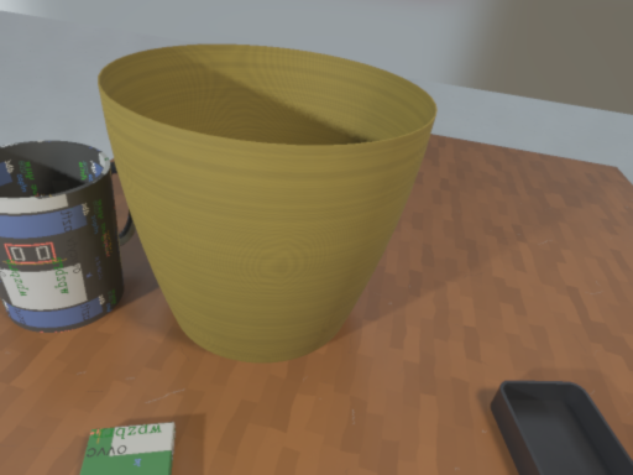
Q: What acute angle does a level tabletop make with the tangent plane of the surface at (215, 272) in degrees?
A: 80
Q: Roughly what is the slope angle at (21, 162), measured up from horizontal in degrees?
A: 89
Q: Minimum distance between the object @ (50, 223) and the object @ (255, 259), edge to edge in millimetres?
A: 13
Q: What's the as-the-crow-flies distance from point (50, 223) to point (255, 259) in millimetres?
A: 144
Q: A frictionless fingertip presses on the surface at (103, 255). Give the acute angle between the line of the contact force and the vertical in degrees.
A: 88
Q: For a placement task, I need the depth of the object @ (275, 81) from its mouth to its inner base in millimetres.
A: 182
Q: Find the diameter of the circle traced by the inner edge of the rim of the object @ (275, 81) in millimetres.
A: 212
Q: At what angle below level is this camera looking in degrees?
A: 34
